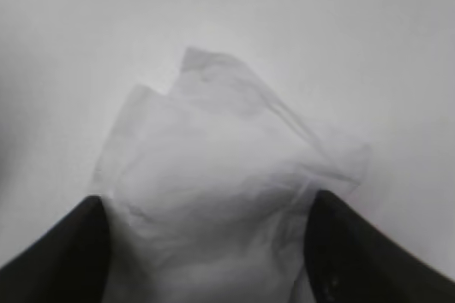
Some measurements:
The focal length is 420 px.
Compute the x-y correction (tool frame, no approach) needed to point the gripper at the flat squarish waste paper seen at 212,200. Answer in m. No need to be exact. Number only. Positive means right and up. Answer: (+0.00, +0.01)
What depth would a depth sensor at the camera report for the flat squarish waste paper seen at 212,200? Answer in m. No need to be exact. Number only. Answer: 0.12
